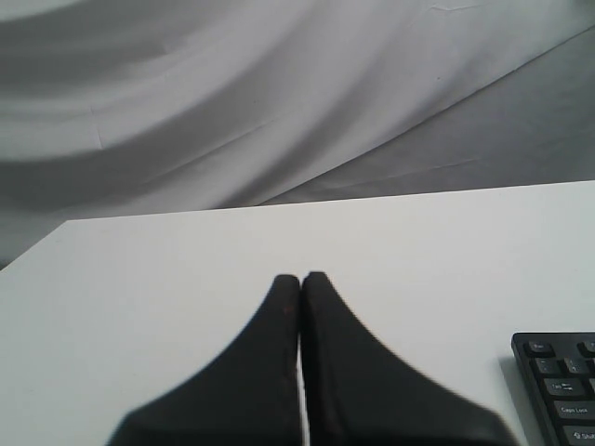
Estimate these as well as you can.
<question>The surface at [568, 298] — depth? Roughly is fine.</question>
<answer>Depth: 396 mm.</answer>
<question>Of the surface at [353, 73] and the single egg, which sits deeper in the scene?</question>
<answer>I don't see the single egg anywhere in the frame.</answer>
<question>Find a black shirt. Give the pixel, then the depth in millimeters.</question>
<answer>I don't see a black shirt.</answer>
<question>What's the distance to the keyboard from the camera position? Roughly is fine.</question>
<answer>It's roughly 290 mm from the lens.</answer>
